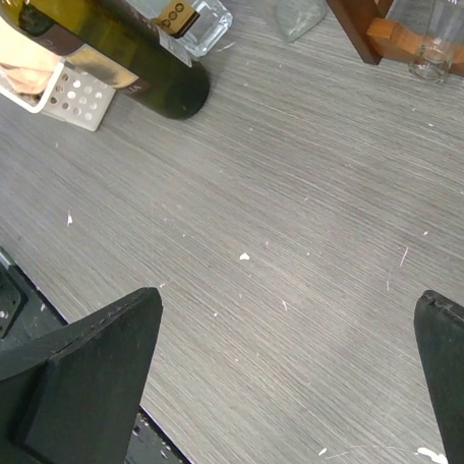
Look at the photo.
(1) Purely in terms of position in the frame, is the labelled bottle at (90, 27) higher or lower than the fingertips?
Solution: higher
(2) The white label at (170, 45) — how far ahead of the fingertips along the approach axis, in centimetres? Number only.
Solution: 35.0
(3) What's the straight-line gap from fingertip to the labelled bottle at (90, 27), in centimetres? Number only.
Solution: 33.1
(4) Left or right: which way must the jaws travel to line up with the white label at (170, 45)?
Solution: left
